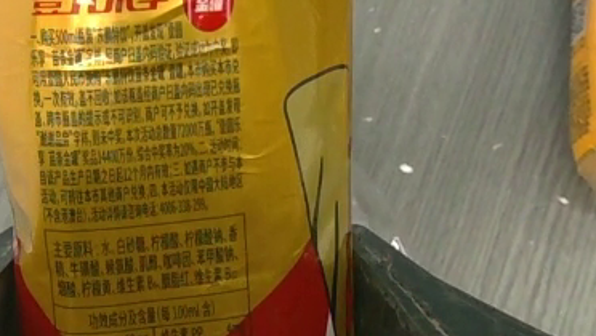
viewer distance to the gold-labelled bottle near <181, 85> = 3.6 in
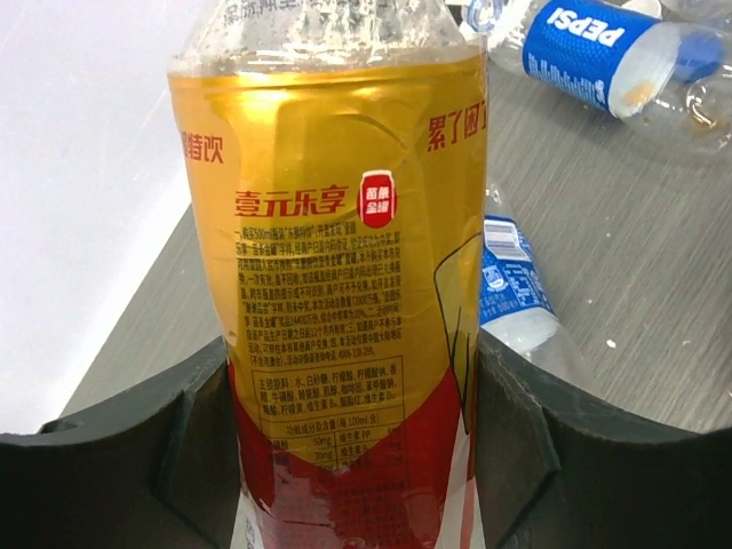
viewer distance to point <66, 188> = 21.9 in
